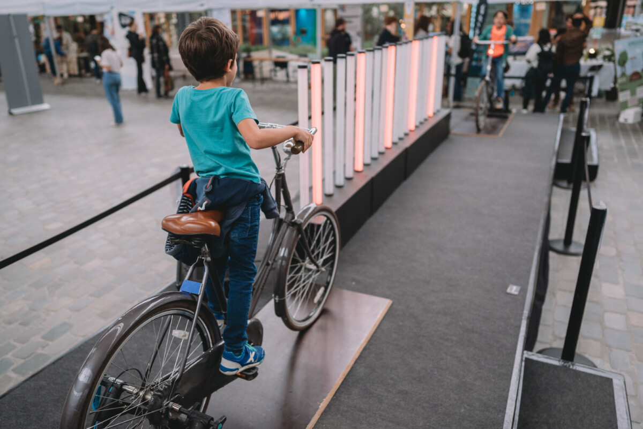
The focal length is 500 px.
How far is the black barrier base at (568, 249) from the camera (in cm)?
454.5
